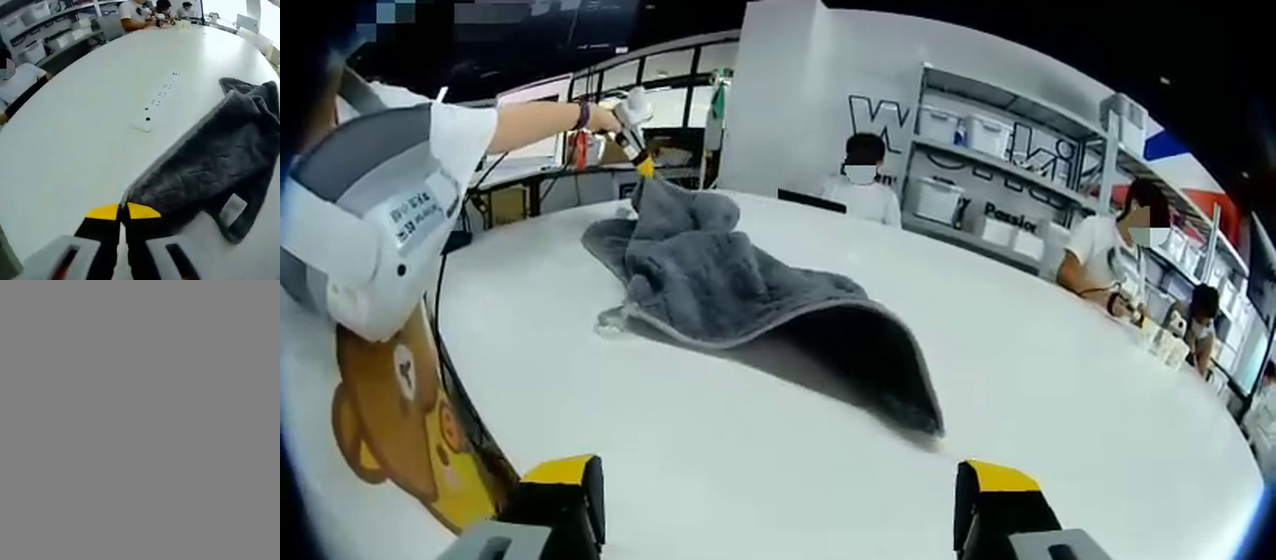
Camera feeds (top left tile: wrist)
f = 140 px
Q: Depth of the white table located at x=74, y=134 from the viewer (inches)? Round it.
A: about 12 inches
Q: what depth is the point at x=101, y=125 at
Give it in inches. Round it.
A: about 13 inches
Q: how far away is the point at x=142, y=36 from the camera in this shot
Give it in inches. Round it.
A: about 31 inches
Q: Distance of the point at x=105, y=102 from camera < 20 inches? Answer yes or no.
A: yes
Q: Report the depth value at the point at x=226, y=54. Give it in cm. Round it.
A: about 55 centimeters
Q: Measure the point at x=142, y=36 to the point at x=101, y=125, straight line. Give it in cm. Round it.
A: about 88 centimeters
